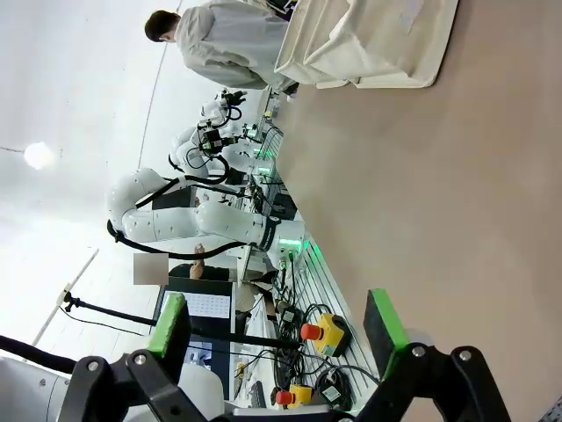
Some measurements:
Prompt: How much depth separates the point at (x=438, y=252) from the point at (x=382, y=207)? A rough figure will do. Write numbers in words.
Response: thirteen centimetres

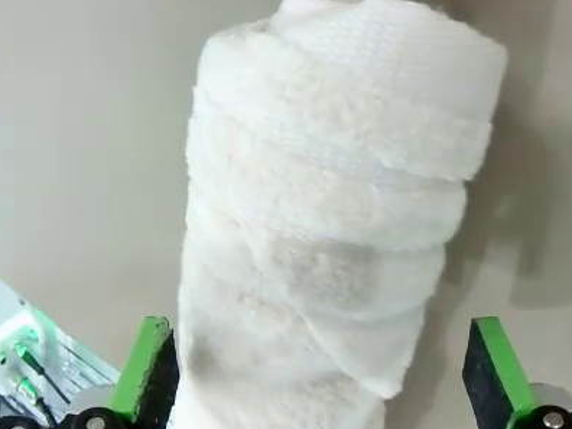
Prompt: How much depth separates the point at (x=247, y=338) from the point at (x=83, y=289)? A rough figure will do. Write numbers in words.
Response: seventeen centimetres

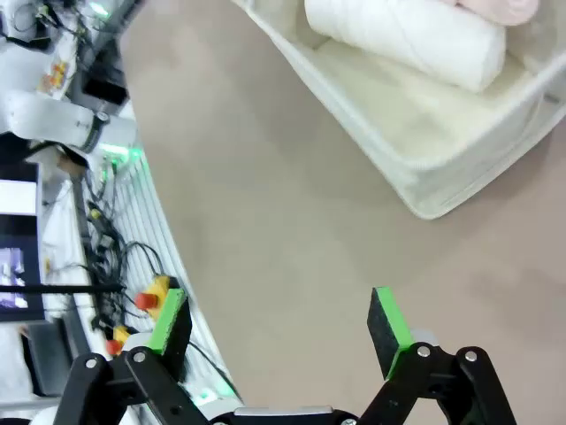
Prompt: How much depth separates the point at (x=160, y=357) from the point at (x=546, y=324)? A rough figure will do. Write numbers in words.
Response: eleven centimetres

